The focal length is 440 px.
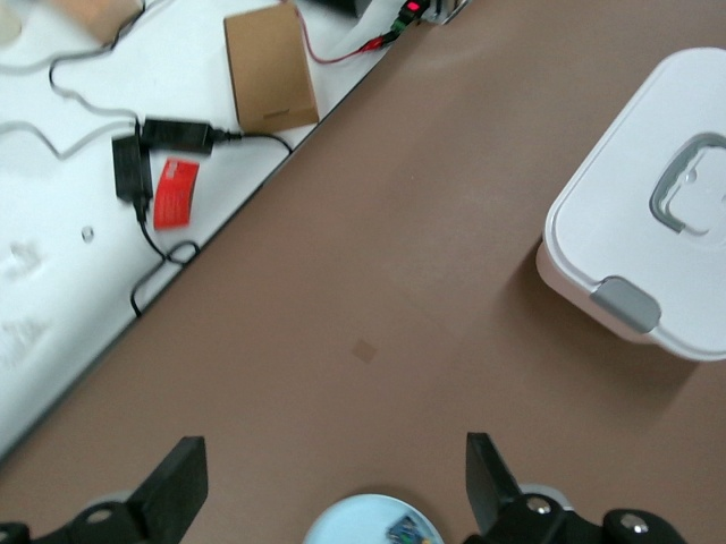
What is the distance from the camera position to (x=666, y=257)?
453 millimetres

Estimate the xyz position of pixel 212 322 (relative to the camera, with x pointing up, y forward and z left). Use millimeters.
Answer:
(-66, 638, 223)

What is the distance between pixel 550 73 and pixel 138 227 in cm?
67.3

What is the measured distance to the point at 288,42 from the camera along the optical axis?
0.657 metres

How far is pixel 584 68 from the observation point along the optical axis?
2.209ft

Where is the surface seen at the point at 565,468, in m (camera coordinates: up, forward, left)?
(-0.243, 0.553, -0.252)

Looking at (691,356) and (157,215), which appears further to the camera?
(157,215)

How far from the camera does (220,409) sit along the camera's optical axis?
1.998 ft

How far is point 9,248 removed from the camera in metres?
0.657

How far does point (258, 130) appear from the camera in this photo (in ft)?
2.200

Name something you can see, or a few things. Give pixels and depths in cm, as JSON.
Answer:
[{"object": "light blue plate", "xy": [357, 524], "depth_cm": 55.9}, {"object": "cardboard box", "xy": [270, 68], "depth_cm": 65.5}]

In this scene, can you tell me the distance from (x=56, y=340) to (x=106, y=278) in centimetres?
11.1

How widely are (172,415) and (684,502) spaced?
2.198 ft

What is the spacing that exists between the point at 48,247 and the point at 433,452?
63.5cm

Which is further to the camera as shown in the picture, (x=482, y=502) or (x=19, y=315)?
(x=19, y=315)

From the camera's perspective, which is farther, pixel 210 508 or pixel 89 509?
pixel 210 508

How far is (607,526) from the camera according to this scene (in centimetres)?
9.6

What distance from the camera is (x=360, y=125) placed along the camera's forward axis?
0.686m
